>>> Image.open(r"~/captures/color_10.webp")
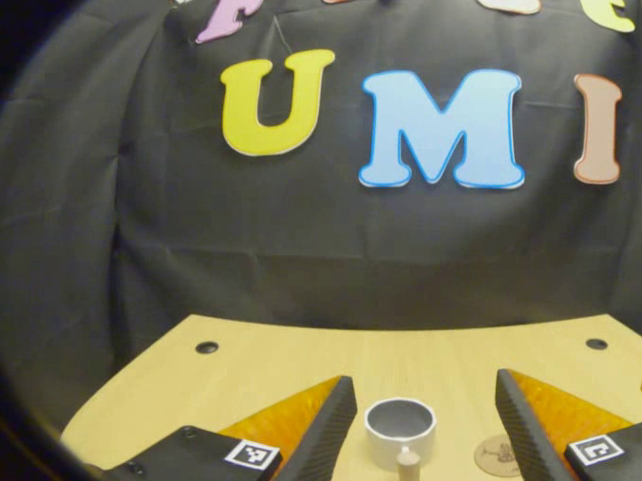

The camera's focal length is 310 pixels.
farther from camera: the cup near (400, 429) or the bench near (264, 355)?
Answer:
the bench
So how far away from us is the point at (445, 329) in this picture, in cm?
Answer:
about 67.5 cm
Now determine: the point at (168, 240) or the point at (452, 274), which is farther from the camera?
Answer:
the point at (168, 240)
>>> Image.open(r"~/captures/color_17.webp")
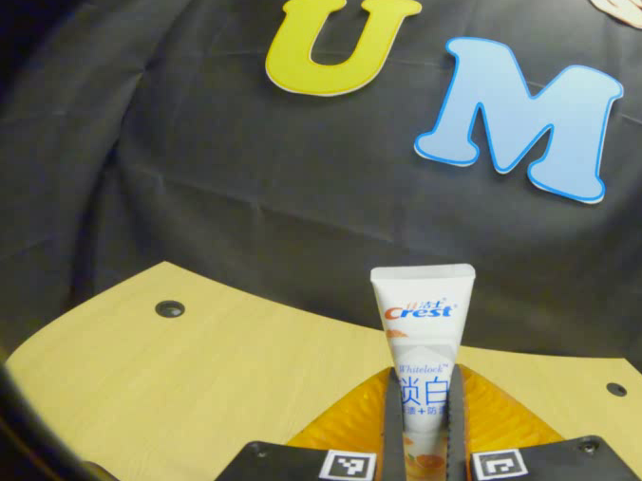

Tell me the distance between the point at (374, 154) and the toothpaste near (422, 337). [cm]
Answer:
about 48.6 cm
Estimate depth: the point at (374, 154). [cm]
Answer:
about 53.2 cm
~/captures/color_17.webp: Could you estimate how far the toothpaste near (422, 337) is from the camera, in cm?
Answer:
about 10.2 cm
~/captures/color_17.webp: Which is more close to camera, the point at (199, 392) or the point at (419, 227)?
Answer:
the point at (199, 392)
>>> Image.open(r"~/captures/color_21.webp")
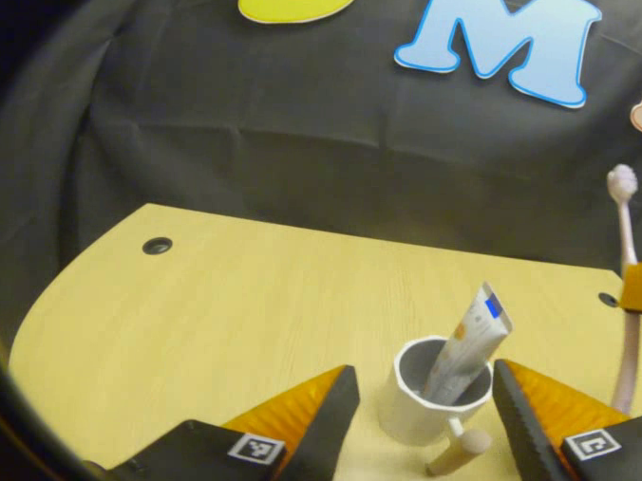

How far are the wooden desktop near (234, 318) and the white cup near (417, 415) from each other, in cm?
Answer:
about 27.1 cm
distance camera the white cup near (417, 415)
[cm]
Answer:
about 19.8 cm
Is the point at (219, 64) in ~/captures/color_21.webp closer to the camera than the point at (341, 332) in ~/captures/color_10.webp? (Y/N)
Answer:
Y
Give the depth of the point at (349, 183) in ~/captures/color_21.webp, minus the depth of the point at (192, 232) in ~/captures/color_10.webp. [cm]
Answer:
-21.5 cm
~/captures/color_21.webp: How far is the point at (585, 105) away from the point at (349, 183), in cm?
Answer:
about 54.2 cm
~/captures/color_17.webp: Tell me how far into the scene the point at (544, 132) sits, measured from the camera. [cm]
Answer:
about 41.0 cm
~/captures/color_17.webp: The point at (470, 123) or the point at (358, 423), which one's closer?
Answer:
the point at (358, 423)
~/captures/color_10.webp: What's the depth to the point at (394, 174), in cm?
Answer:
about 61.8 cm
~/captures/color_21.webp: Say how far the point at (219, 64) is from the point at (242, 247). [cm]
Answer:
about 44.0 cm
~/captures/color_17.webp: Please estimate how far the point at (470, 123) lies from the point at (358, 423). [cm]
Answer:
about 54.6 cm
